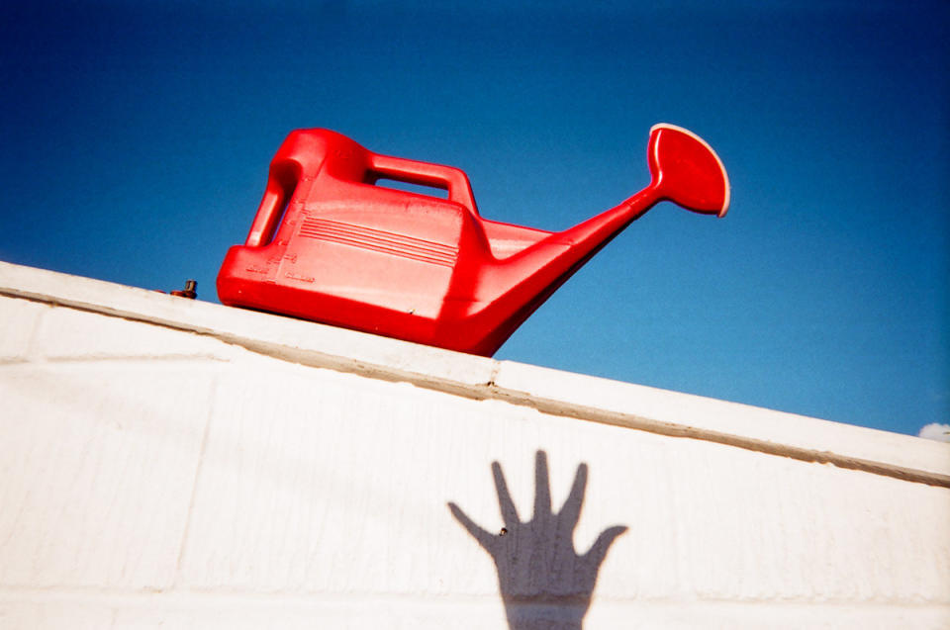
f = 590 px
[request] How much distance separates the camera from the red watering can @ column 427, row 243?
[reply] Around 63.9 centimetres
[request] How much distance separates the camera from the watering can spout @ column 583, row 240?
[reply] Around 65.9 centimetres
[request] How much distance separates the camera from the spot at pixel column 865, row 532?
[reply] Around 54.3 centimetres
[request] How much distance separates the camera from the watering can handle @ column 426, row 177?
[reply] Around 76.1 centimetres
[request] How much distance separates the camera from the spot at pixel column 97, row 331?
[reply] Around 55.3 centimetres
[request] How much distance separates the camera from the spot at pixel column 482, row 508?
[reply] Around 50.7 centimetres
